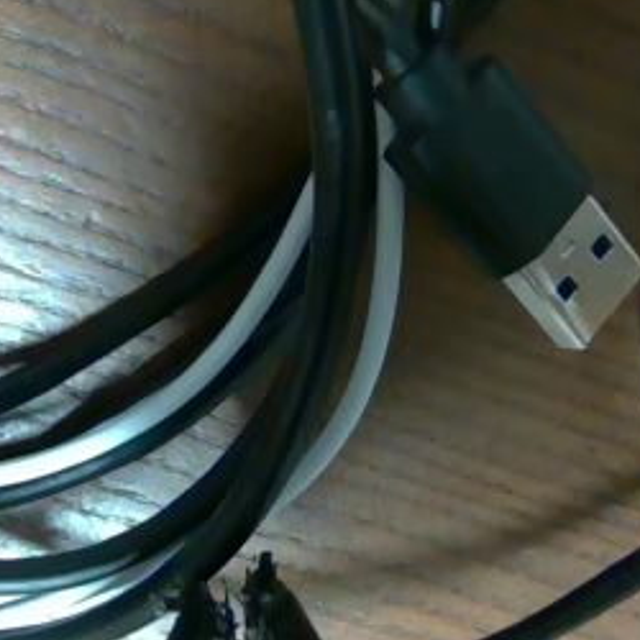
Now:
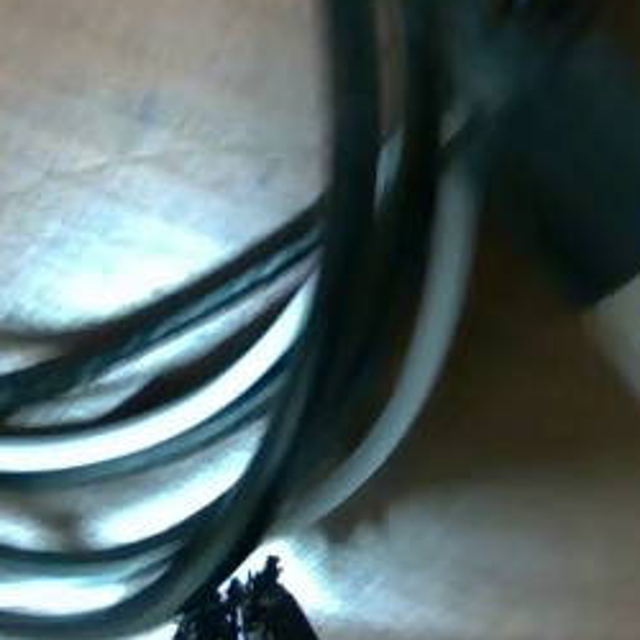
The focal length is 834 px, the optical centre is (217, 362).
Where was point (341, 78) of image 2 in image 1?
moved
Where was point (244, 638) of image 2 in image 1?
on the gripper
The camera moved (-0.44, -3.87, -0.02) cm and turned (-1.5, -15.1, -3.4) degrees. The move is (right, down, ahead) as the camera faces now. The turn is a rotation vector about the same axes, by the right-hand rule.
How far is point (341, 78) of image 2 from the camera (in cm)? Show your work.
In image 1: it moved, so can't triangulate
Depth ≈ 8.7 cm
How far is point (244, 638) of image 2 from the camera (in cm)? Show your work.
In image 1: it moves with the camera, so can't triangulate
Depth ≈ 8.6 cm
